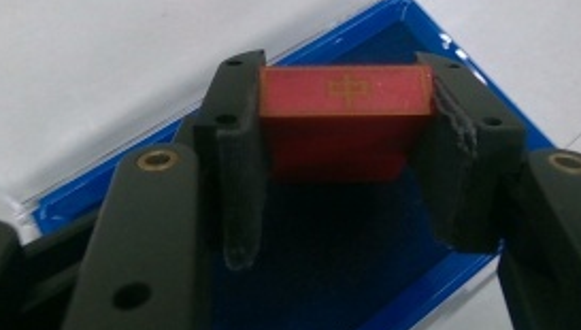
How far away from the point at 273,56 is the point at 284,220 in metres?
0.06

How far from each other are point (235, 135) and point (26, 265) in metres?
0.04

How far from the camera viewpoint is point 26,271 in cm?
6.7

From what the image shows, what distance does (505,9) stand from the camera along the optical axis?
16.8 centimetres

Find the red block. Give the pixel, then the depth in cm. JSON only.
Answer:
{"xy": [343, 120], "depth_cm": 9.5}

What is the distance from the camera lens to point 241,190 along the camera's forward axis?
0.08 meters

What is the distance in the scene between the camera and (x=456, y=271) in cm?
12.1

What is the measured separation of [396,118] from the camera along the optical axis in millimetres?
95

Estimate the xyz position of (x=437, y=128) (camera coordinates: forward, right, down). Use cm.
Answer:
(9.4, 3.0, -0.7)

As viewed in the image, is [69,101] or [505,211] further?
[69,101]

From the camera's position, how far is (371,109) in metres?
0.09

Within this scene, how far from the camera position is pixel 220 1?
0.17 m

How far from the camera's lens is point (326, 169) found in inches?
4.82

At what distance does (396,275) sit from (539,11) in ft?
0.39

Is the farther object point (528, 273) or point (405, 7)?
point (405, 7)

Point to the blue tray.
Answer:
[407,47]

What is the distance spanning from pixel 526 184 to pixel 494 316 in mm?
72

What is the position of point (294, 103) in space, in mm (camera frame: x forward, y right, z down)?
(95, 1, -13)

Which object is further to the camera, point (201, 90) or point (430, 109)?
point (201, 90)
